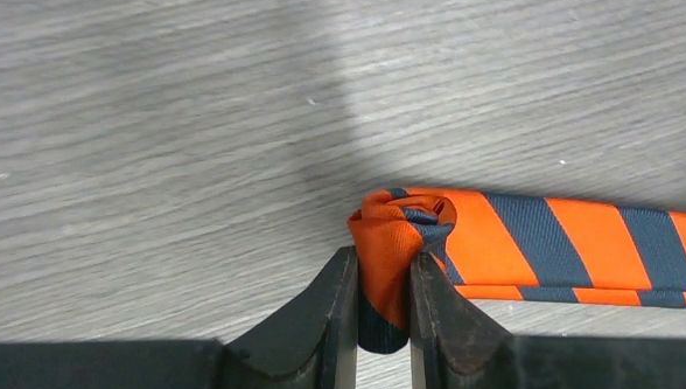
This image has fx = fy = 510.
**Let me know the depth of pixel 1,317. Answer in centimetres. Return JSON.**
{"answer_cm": 16.8}

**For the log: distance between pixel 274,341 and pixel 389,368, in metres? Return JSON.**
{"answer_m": 0.129}

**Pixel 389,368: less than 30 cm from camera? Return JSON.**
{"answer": true}

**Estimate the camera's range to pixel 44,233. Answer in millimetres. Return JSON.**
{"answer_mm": 162}

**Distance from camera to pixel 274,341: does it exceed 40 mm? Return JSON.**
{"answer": true}

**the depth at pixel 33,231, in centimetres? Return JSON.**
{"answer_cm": 16.2}

